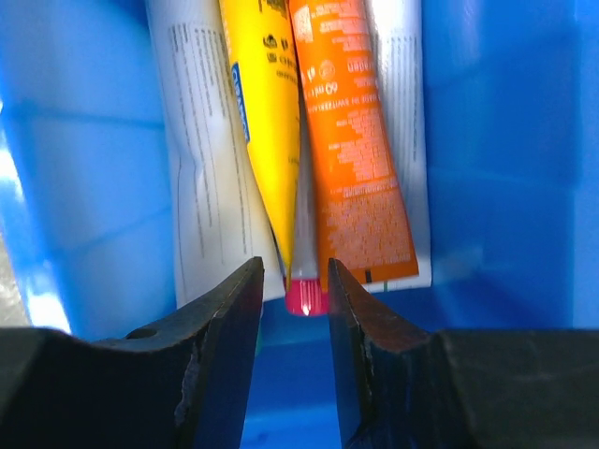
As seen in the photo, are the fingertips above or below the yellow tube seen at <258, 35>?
The fingertips appear below the yellow tube seen at <258, 35> in the photo.
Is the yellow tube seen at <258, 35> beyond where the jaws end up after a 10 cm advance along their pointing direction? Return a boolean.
false
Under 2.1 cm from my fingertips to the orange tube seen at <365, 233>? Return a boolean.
false
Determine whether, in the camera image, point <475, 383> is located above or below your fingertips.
In the camera image, point <475, 383> is below the fingertips.
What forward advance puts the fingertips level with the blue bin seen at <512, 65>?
2.6 cm or so.
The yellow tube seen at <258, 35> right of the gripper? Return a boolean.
false
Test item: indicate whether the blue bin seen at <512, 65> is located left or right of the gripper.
Going by the photo, right.
